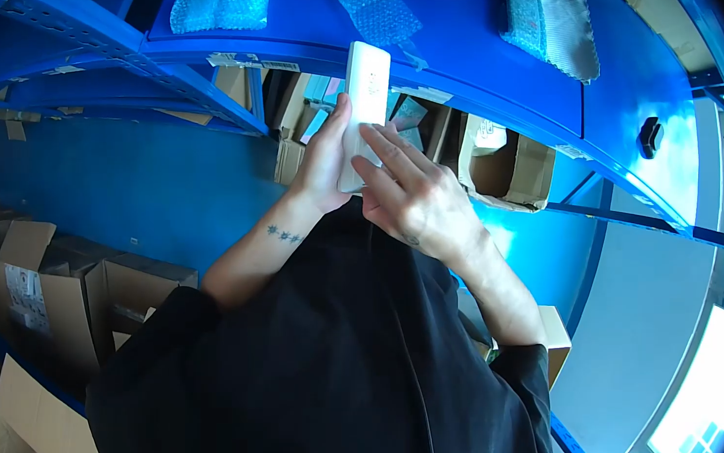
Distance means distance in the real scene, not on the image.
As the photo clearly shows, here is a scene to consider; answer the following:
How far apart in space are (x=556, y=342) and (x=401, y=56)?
3.448 ft

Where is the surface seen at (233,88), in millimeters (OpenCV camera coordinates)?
(-435, -493, 908)

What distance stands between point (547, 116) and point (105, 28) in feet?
1.994

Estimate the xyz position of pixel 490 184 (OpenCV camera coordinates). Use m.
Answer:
(0.606, -0.193, 1.309)

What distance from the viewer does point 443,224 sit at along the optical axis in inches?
9.83

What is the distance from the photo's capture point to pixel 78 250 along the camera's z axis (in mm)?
953

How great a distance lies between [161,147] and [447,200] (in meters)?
1.486

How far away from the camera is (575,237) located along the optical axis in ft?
5.203

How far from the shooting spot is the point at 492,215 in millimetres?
1470

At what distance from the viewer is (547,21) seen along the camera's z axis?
308 millimetres

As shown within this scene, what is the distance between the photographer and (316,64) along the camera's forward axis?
345 millimetres

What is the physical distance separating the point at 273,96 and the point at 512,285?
1.225 meters

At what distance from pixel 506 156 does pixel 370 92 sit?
116.8 cm

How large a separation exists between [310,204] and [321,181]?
30 millimetres

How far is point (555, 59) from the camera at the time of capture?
33.8 cm

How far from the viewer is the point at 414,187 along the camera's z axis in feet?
0.801

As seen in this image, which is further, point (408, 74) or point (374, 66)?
point (408, 74)

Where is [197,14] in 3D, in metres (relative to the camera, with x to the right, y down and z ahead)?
(-0.190, -0.269, 0.262)

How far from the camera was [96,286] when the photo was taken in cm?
103.7
